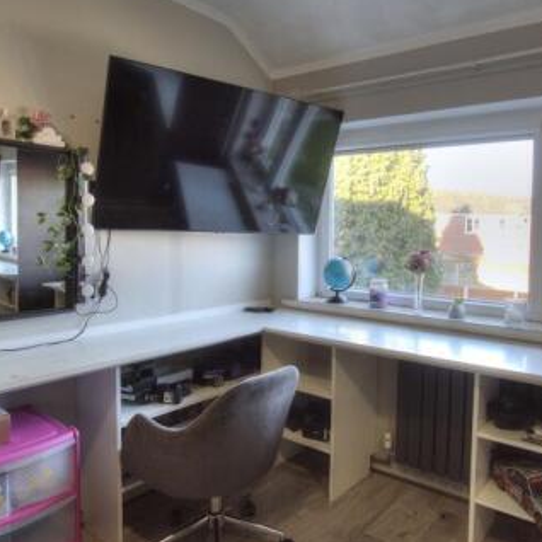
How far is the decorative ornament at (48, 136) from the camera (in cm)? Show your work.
Edge pixels: (31, 137), (65, 144)
Physical size ≈ 14.0 cm
Apparent size = √((65 - 31)² + (144 - 137)²) = 35 px
Focal length ≈ 460 px
Depth = focal length × physical size / apparent size = 460 × 14.0 / 35 = 184.0 cm
